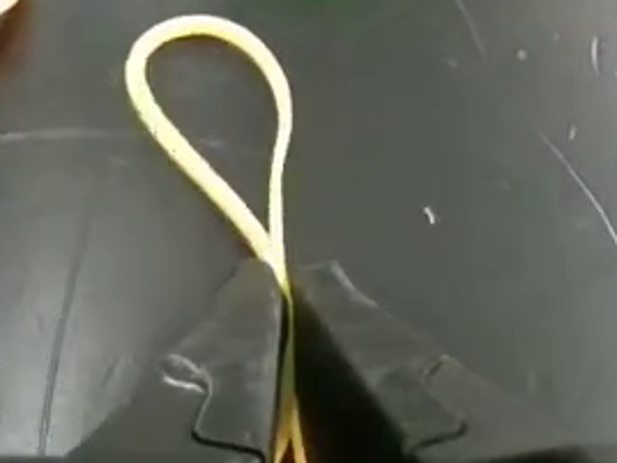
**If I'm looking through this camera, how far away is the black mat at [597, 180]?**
130 mm

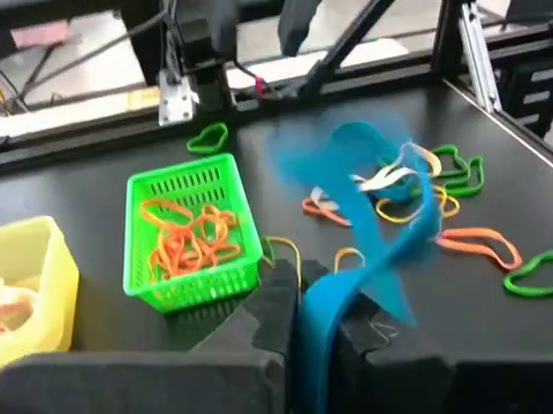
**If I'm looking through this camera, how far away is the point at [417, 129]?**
494 mm

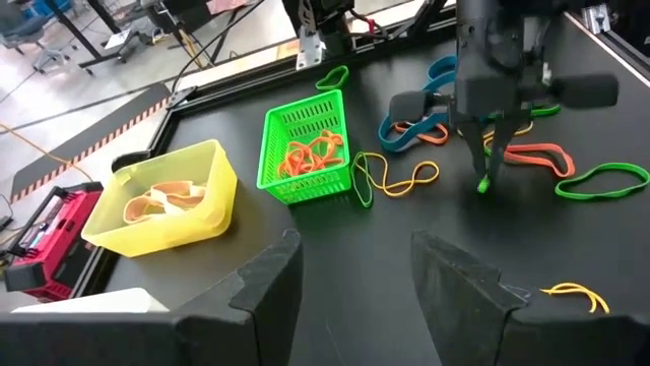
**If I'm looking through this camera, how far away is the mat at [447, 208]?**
350 mm

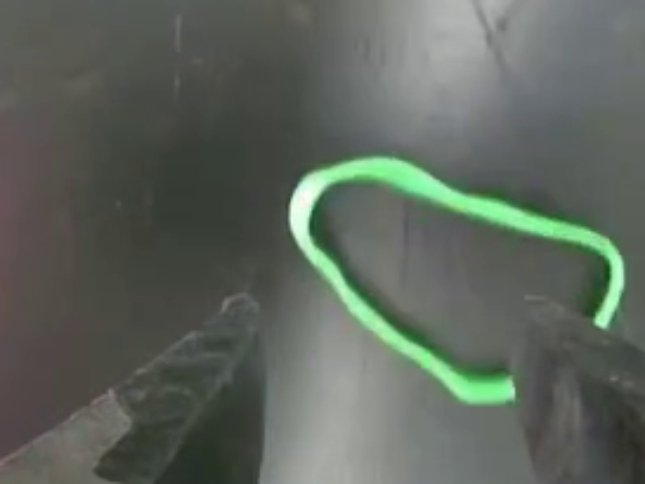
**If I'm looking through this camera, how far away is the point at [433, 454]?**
170 mm

